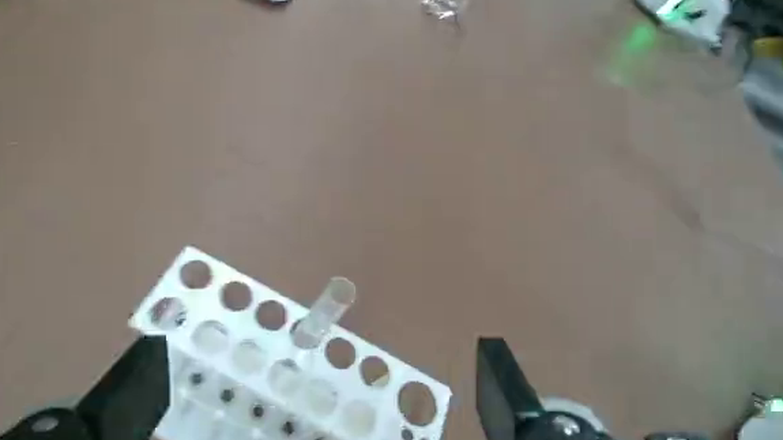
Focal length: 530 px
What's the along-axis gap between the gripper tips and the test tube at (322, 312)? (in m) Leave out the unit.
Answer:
0.177
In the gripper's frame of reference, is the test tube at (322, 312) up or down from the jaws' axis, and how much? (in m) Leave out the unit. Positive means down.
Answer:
0.062
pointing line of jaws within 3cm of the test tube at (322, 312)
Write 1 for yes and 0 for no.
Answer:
0
